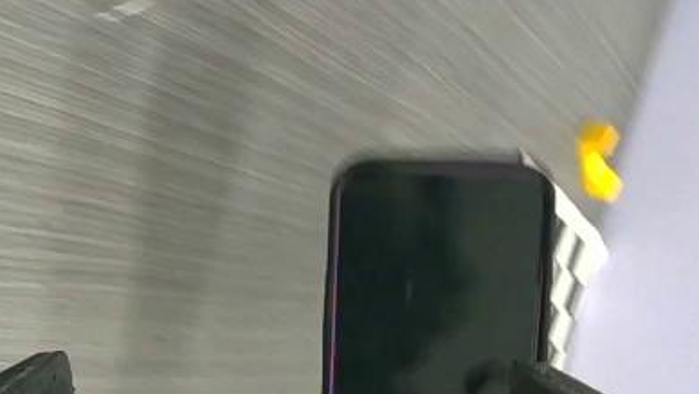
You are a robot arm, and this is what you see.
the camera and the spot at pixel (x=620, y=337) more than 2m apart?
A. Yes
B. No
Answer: B
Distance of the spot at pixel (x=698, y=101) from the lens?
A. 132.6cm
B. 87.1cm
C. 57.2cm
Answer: B
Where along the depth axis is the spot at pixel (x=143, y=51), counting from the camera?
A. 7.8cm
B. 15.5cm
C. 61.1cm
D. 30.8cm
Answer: D
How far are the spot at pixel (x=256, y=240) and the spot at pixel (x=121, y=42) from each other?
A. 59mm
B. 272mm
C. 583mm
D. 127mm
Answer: D
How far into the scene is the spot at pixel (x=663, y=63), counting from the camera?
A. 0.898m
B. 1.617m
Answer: A
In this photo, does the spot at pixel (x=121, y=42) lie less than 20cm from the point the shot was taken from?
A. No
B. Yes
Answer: A
